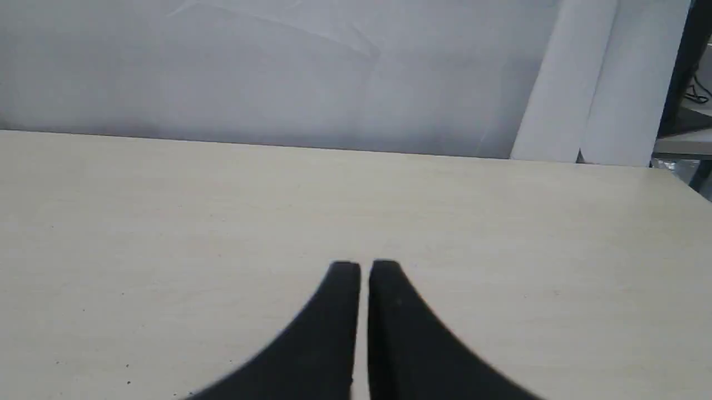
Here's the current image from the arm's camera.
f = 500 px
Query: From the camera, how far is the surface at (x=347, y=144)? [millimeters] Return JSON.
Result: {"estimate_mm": 716}
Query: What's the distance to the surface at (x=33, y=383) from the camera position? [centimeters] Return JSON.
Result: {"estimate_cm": 31.7}
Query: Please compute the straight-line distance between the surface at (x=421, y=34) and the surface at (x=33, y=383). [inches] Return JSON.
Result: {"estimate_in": 21.6}
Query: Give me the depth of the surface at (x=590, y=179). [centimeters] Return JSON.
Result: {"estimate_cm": 68.3}
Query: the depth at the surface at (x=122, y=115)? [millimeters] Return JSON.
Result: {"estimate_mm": 667}
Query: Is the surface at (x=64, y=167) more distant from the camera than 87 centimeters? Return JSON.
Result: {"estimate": false}
